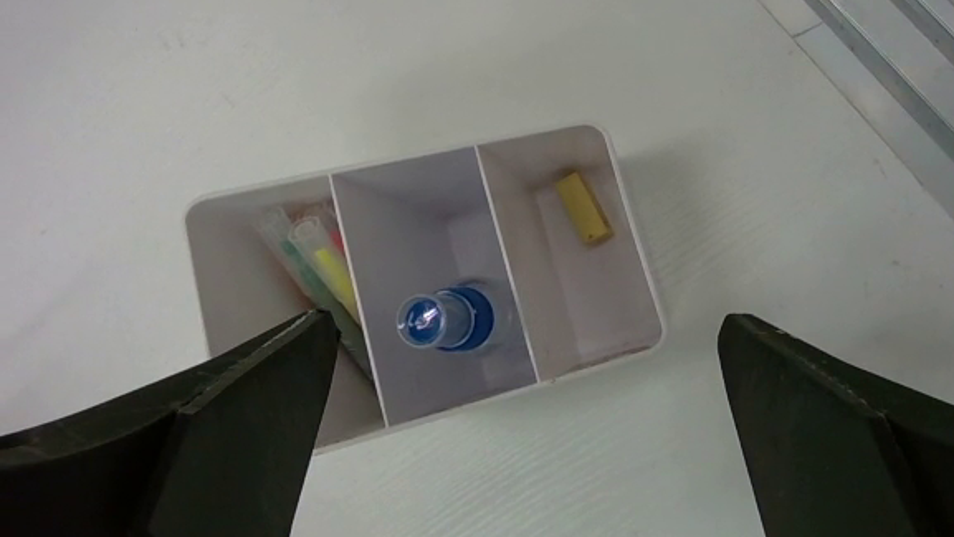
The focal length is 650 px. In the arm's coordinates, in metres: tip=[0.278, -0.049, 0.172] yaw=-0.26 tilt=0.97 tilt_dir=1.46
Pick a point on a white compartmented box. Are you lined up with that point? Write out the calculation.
White compartmented box: at (427, 222)
Spot straight below the gripper: (610, 313)
Gap right in the image ≈ -0.084 m
Gap up in the image ≈ 0.045 m
Image right, in the arm's axes = (cos(yaw), sin(yaw)) = (cos(-0.26), sin(-0.26)) = (0.966, -0.257)
Image up, in the arm's axes = (-sin(yaw), cos(yaw)) = (0.257, 0.966)
Move = gap right × image right + gap up × image up = -0.084 × (0.966, -0.257) + 0.045 × (0.257, 0.966) = (-0.070, 0.065) m
Target = tip + move = (0.278, -0.049) + (-0.070, 0.065) = (0.208, 0.016) m
Length of the move = √((-0.070)² + 0.065²) = 0.096 m
Lined up (within 0.02 m)? 0.096 ≥ 0.02, so no
